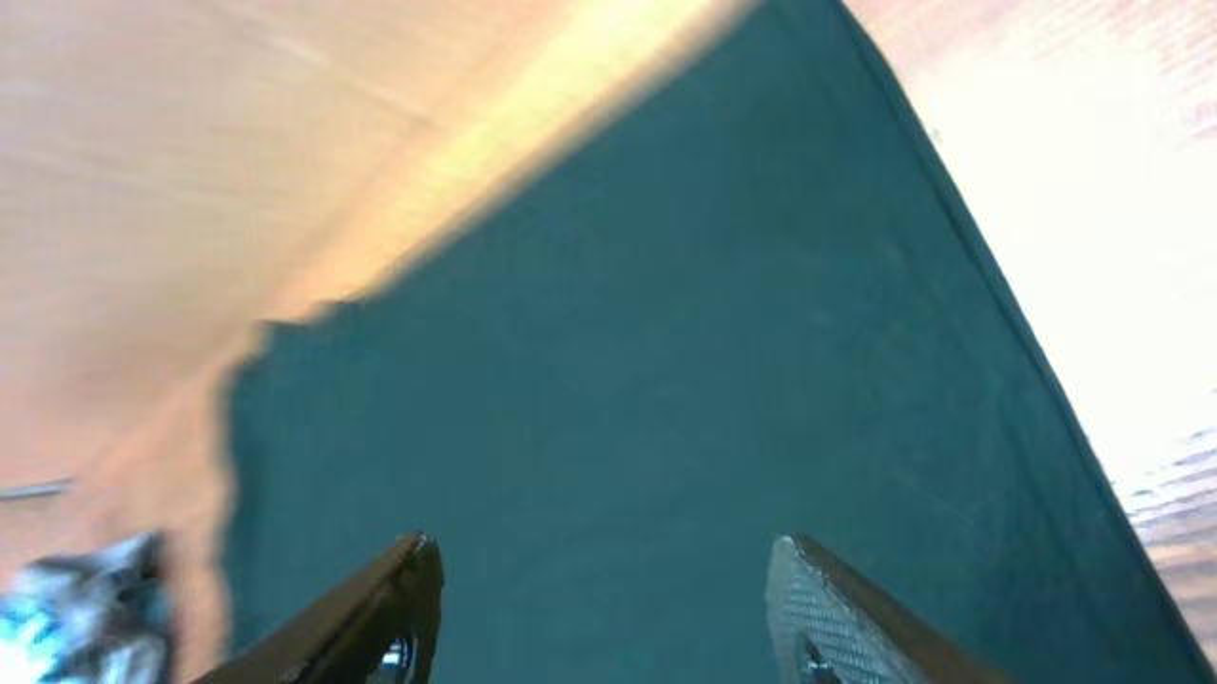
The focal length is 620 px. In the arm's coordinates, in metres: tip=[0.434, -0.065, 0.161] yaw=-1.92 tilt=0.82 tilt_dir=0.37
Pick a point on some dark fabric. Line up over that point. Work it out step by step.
Dark fabric: pixel (708, 361)
Where the gripper would land: (870, 489)
Error right in the image ≈ -0.071 m
Error up in the image ≈ 0.055 m
Image right, in the arm's axes = (cos(yaw), sin(yaw)) = (cos(-1.92), sin(-1.92)) = (-0.342, -0.940)
Image up, in the arm's axes = (-sin(yaw), cos(yaw)) = (0.940, -0.342)
Move = error right × image right + error up × image up = -0.071 × (-0.342, -0.940) + 0.055 × (0.940, -0.342) = (0.076, 0.048) m
New position = tip + move = (0.434, -0.065) + (0.076, 0.048) = (0.510, -0.017) m
Length of the move = √(0.076² + 0.048²) = 0.090 m
Already lined up (within 0.02 m)? 0.090 ≥ 0.02, so no
